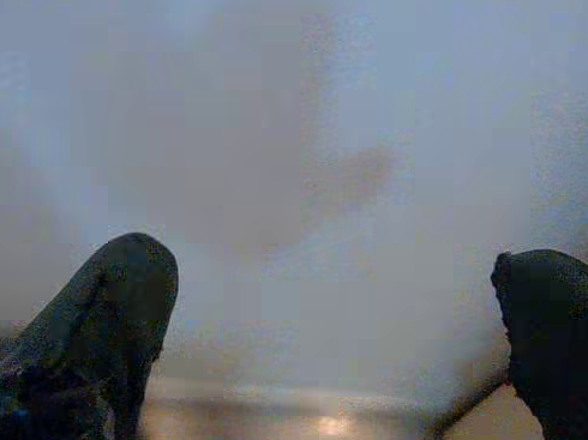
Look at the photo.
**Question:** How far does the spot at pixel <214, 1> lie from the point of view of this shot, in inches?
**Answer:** 7.3 in

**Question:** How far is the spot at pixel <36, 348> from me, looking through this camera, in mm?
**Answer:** 64 mm

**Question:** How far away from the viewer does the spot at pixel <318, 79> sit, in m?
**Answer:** 0.215 m

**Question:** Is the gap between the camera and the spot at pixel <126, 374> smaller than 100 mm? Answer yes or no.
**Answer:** Yes

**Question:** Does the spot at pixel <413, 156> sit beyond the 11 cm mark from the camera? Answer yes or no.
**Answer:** Yes

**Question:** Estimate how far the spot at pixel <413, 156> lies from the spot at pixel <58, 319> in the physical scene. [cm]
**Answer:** 21.2 cm

